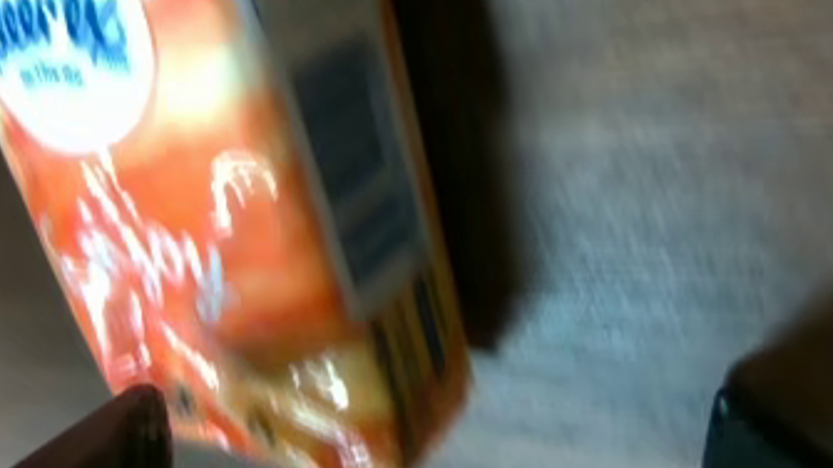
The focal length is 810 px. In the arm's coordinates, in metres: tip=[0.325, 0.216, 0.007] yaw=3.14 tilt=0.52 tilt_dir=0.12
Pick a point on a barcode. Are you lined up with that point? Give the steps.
Barcode: pixel (341, 98)
Where the gripper would land: (439, 421)
Error right in the picture ≈ -0.013 m
Error up in the picture ≈ 0.039 m
Picture right, in the arm's axes = (cos(yaw), sin(yaw)) = (cos(3.14), sin(3.14)) = (-1.000, 0.002)
Picture up, in the arm's axes = (-sin(yaw), cos(yaw)) = (-0.002, -1.000)
Move = error right × picture right + error up × picture up = -0.013 × (-1.000, 0.002) + 0.039 × (-0.002, -1.000) = (0.013, -0.039) m
Target = tip + move = (0.325, 0.216) + (0.013, -0.039) = (0.338, 0.177) m
Distance to move = √(0.013² + (-0.039)²) = 0.041 m
Lined up (within 0.02 m)? 0.041 ≥ 0.02, so no
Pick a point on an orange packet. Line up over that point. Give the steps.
Orange packet: pixel (172, 21)
Where the gripper would land: (439, 421)
Error right in the picture ≈ -0.025 m
Error up in the picture ≈ 0.048 m
Picture right, in the arm's axes = (cos(yaw), sin(yaw)) = (cos(3.14), sin(3.14)) = (-1.000, 0.002)
Picture up, in the arm's axes = (-sin(yaw), cos(yaw)) = (-0.002, -1.000)
Move = error right × picture right + error up × picture up = -0.025 × (-1.000, 0.002) + 0.048 × (-0.002, -1.000) = (0.025, -0.048) m
Target = tip + move = (0.325, 0.216) + (0.025, -0.048) = (0.350, 0.168) m
Distance to move = √(0.025² + (-0.048)²) = 0.054 m
Lined up before the move (within 0.02 m)? 0.054 ≥ 0.02, so no
